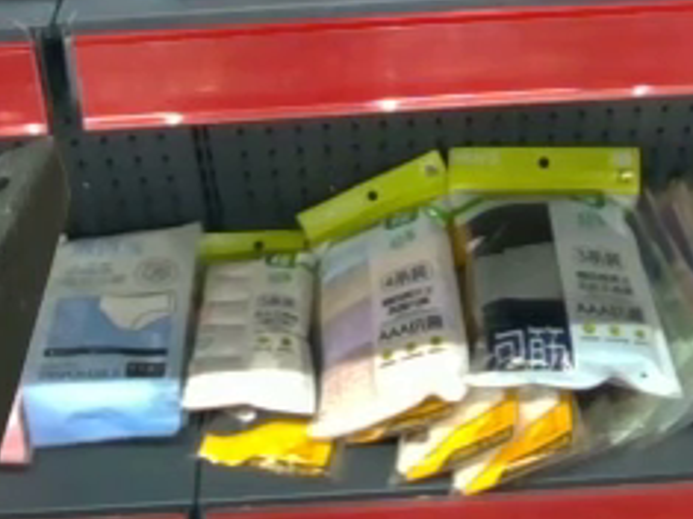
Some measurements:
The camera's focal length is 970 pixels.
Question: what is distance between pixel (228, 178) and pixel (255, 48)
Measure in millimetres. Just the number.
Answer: 452

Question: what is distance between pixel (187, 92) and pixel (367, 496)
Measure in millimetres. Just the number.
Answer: 398

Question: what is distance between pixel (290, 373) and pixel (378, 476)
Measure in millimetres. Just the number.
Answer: 100

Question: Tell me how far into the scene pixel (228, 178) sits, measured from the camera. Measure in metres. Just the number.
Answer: 0.846

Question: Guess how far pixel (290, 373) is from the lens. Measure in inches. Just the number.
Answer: 29.1

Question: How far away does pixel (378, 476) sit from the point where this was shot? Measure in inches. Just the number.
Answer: 28.4

